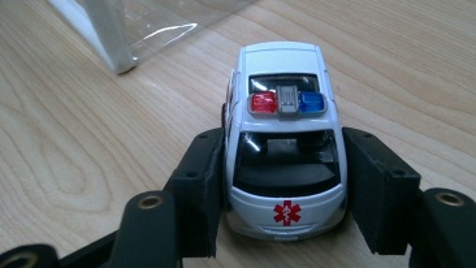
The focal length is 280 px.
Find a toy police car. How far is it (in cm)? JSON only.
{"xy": [285, 154], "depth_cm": 8.0}
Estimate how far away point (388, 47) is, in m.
0.151
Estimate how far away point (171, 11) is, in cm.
16.8
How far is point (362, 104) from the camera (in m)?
0.132
